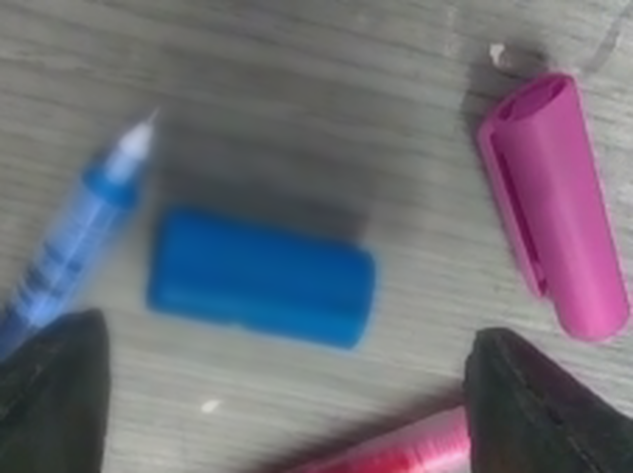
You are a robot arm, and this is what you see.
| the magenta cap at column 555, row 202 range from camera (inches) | 6.1 |
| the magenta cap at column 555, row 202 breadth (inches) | 0.6 |
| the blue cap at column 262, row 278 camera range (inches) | 6.0 |
